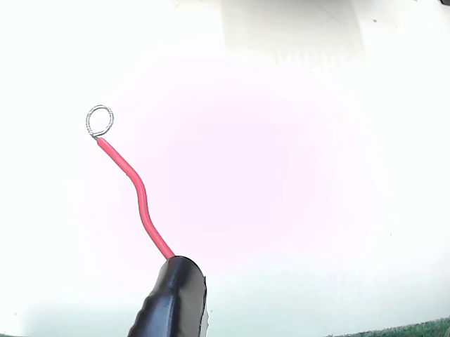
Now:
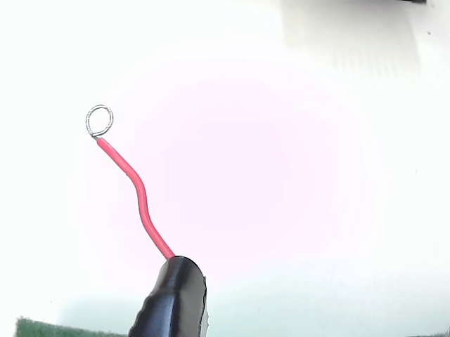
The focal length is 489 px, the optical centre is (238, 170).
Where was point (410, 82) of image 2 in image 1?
[356, 73]
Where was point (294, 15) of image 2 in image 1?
[235, 16]
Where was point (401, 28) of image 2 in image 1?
[345, 19]
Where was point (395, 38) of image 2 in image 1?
[339, 29]
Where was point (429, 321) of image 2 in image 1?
[390, 315]
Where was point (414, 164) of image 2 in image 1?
[363, 156]
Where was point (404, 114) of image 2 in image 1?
[350, 106]
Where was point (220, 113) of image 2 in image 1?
[163, 121]
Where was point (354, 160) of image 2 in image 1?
[299, 157]
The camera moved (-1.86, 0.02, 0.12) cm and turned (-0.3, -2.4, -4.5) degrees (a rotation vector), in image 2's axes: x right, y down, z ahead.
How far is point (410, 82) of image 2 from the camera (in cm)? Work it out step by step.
In image 1: (356, 73)
Lens distortion: too large to triangulate
Estimated depth ≈ 28.0 cm
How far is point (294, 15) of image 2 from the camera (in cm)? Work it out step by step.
In image 1: (235, 16)
Lens distortion: too large to triangulate
Estimated depth ≈ 30.7 cm
